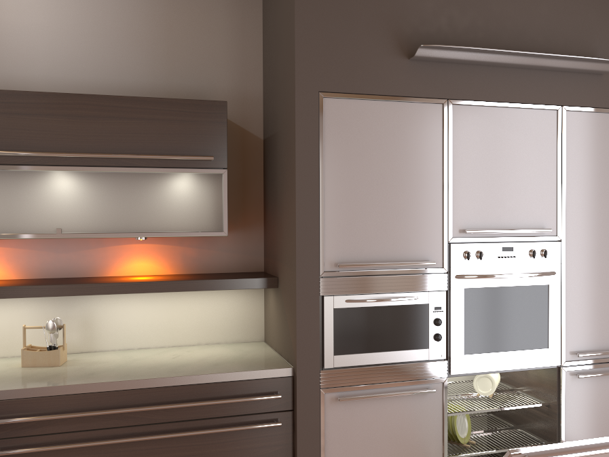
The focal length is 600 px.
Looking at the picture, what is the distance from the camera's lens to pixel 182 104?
103 inches

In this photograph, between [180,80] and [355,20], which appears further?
[180,80]

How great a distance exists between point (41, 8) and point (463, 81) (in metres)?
1.93

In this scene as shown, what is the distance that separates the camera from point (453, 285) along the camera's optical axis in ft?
8.75

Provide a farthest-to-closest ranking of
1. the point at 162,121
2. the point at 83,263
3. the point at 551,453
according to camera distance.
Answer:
1. the point at 83,263
2. the point at 162,121
3. the point at 551,453

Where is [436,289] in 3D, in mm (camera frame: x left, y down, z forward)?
(-583, 269, 2650)

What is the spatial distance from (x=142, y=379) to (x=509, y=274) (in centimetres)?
163

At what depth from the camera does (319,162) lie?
2.49 metres

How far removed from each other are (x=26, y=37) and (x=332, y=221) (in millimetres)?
1613

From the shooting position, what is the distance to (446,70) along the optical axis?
2.64 meters

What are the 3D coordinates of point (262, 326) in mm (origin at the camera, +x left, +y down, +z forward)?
(213, 497, 3042)

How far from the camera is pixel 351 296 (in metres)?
2.54

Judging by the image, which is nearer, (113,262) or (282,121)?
(282,121)

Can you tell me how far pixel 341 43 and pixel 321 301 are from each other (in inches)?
42.4

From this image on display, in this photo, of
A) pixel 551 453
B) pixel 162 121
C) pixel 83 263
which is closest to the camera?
pixel 551 453

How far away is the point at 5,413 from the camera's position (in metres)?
2.20

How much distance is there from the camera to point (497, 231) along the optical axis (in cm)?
270

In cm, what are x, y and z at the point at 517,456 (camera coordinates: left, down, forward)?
(-81, 87, 229)

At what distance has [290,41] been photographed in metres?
2.51

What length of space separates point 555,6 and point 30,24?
7.89ft

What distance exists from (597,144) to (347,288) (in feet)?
4.71

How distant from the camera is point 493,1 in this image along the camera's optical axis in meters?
2.70

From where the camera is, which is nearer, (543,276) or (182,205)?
(182,205)
